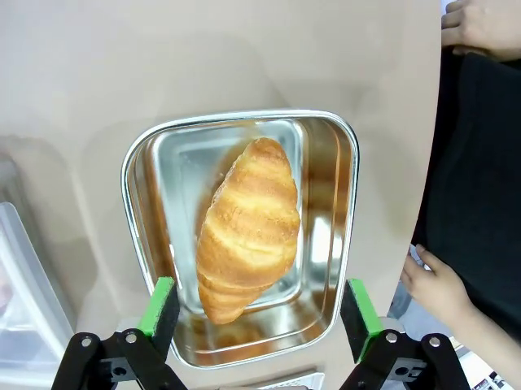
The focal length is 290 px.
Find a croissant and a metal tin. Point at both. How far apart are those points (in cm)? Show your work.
Croissant: pixel (248, 228), depth ≈ 17.2 cm
Metal tin: pixel (330, 244), depth ≈ 20.1 cm
Gap in the image plane ≈ 5.7 cm
Depth gap = 20.1 - 17.2 = 2.9 cm
Total distance = √(gap in the image plane² + depth gap²) = √(5.7² + 2.9²) = 6.4 cm
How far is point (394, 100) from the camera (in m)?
0.212
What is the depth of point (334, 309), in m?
0.212
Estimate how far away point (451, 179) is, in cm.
30.0
